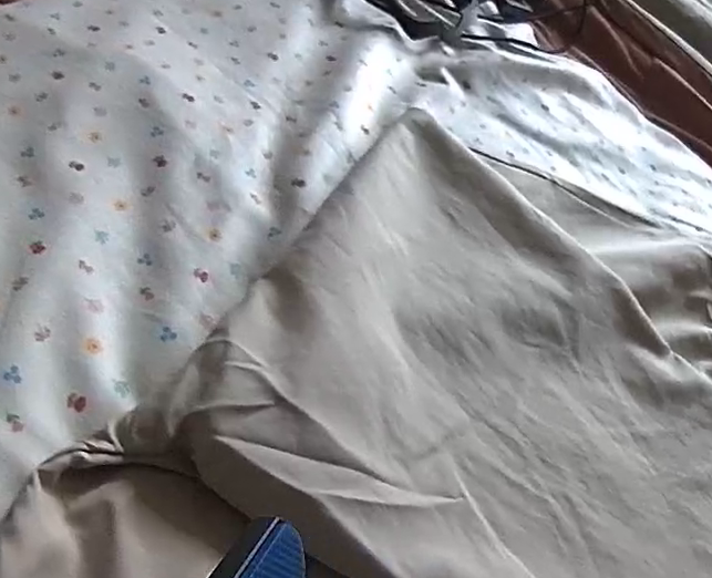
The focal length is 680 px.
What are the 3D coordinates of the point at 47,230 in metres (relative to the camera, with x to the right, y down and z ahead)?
(-0.132, -0.025, 0.265)

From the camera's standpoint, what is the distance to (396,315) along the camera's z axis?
311mm

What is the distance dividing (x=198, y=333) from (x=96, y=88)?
5.94 inches

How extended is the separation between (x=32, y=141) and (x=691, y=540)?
1.239ft

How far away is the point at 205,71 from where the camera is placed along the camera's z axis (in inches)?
14.91

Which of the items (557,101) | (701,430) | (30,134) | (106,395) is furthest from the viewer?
(557,101)

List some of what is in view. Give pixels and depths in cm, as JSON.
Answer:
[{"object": "large beige zip jacket", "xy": [542, 405], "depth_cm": 32.0}]

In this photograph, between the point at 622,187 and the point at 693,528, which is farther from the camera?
the point at 622,187

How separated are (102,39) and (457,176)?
0.226 m

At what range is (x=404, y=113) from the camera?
1.428 ft

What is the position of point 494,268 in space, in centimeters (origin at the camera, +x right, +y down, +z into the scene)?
(7.4, -1.1, 35.9)

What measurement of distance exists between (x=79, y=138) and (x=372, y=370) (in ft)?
0.589

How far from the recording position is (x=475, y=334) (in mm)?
325

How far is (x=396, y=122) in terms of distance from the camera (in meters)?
0.413

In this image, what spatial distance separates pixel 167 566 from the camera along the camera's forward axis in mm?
203

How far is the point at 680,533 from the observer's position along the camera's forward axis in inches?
11.79

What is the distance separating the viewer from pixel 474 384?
1.017 feet

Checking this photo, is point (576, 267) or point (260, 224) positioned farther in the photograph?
point (576, 267)
